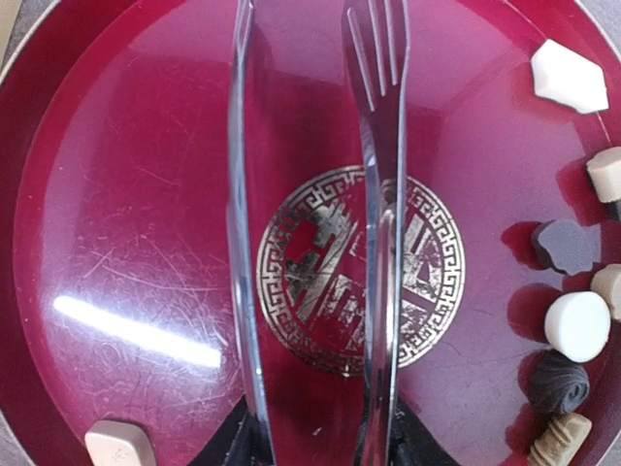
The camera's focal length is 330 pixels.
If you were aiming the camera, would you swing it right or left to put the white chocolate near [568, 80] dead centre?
Right
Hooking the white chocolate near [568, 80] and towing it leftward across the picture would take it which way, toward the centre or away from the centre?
Toward the centre
